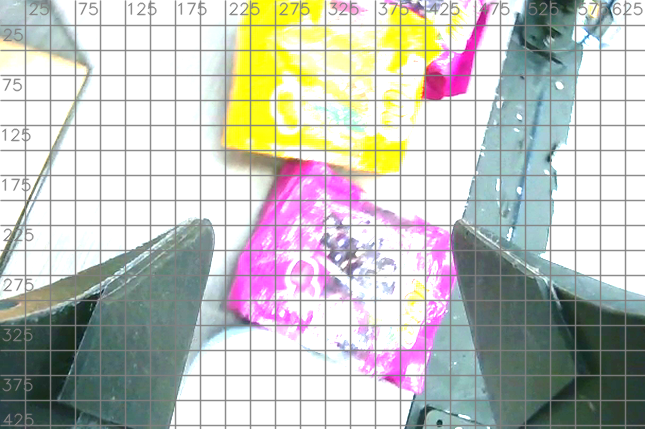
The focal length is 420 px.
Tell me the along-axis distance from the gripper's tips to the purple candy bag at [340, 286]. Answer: The fingertips would come level with the purple candy bag at [340, 286] after a forward move of 5.1 centimetres.
